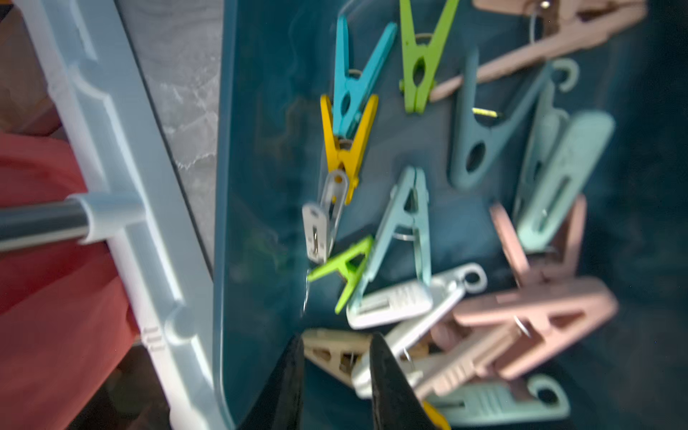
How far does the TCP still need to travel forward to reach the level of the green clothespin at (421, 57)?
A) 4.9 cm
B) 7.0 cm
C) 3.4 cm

B) 7.0 cm

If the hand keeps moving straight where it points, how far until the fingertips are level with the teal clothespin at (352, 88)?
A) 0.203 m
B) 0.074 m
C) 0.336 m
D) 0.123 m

B) 0.074 m

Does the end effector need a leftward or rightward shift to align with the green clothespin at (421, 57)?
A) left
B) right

B) right

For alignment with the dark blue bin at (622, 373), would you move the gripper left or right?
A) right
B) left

A) right

